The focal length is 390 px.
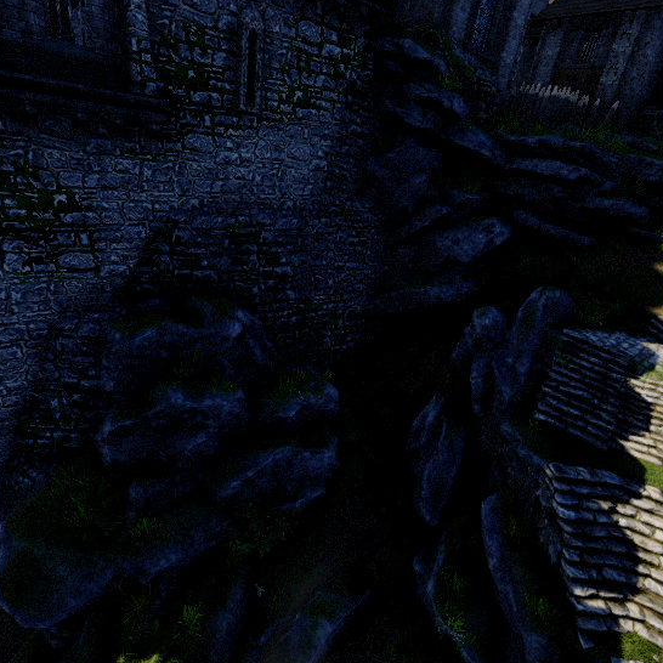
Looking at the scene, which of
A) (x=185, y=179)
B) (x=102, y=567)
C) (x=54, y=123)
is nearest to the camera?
(x=54, y=123)

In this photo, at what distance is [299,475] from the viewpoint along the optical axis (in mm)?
13234

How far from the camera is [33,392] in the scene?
12377 millimetres

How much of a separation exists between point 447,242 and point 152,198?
1147 cm

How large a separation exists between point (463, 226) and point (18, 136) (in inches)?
583

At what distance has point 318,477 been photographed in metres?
13.7

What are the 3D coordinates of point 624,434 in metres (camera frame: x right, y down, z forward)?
(9.19, 3.19, 11.91)

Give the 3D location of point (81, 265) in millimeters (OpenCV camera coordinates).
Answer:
(-7308, -1966, 11641)

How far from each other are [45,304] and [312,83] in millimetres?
10926

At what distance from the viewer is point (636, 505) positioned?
10430 millimetres

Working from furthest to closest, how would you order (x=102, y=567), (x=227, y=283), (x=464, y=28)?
(x=464, y=28) > (x=227, y=283) > (x=102, y=567)

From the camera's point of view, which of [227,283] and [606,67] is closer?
[227,283]

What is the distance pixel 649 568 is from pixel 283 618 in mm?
10167

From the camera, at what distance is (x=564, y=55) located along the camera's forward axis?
21403 millimetres

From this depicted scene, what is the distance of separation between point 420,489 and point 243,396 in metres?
7.10

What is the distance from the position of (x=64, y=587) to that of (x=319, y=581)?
7.20 m

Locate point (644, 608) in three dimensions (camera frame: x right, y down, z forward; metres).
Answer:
(7.55, 6.67, 9.26)

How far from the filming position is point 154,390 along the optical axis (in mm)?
11276

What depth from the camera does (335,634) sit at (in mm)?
12193

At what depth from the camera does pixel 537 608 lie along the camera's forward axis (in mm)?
9541

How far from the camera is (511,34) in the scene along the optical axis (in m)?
16.7

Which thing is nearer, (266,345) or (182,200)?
(182,200)

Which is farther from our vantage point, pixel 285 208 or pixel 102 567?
pixel 285 208
